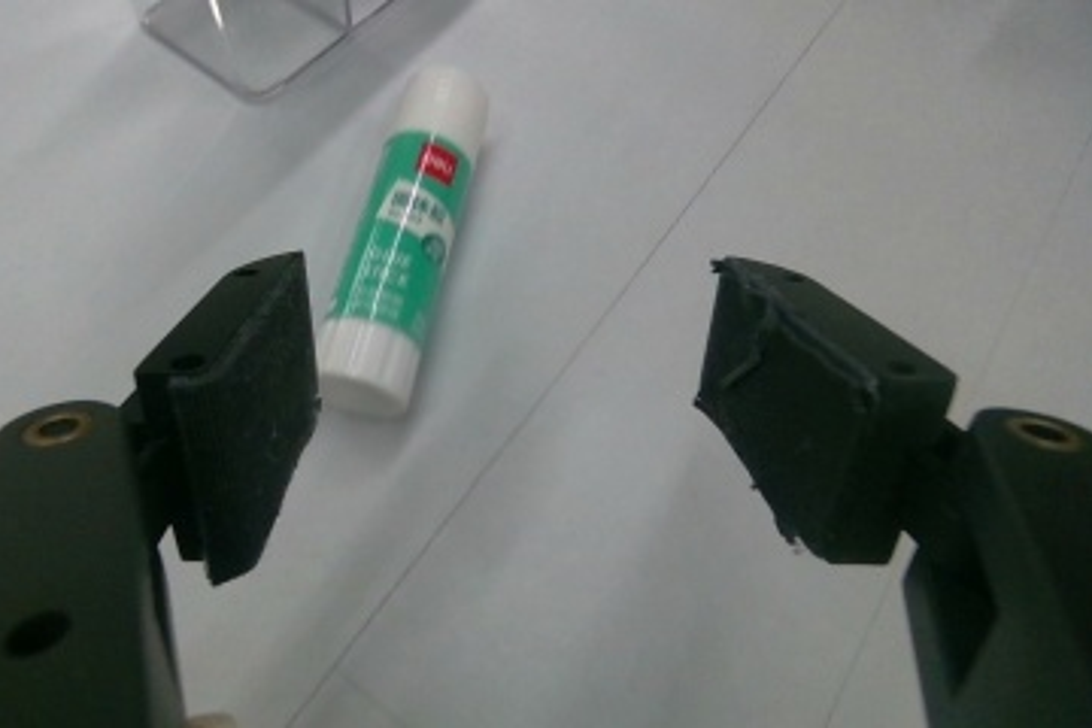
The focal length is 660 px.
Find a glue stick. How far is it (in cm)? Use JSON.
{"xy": [374, 326], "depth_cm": 14.9}
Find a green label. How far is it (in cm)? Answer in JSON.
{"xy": [389, 283], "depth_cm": 15.3}
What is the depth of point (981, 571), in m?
0.07
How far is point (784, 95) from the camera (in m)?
0.22
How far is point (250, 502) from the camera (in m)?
0.08
